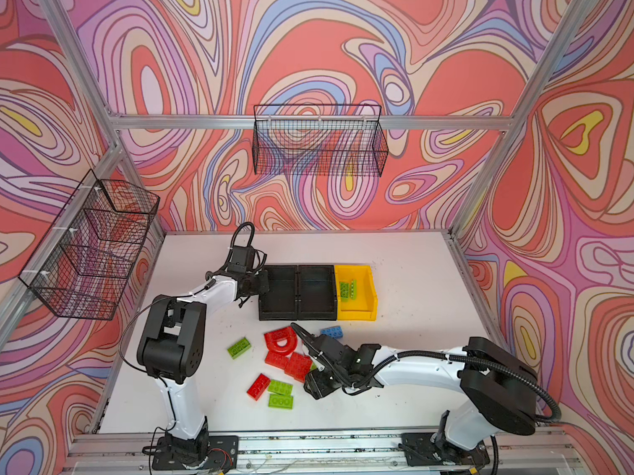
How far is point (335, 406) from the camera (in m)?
0.82
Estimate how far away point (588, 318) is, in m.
0.70
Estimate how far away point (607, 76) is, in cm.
66.5
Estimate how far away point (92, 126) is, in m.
0.87
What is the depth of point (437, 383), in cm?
51.6
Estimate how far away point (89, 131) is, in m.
0.85
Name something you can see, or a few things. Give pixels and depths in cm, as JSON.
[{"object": "red lego", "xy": [262, 382], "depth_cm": 83.7}]
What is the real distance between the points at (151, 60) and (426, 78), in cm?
75.3
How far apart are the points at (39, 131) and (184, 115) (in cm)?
36.8
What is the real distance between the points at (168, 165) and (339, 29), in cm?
66.2
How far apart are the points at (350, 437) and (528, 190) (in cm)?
84.8
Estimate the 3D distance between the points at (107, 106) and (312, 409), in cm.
102.3
